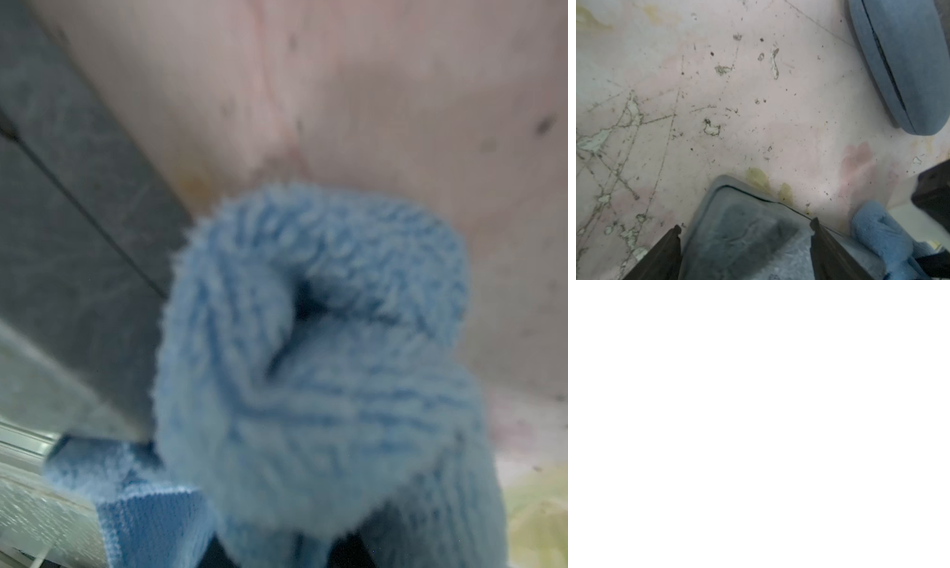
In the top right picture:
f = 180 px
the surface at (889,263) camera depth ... 0.16 m
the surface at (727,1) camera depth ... 0.12 m
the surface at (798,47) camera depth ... 0.14 m
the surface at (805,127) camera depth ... 0.15 m
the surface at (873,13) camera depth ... 0.15 m
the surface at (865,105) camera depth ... 0.18 m
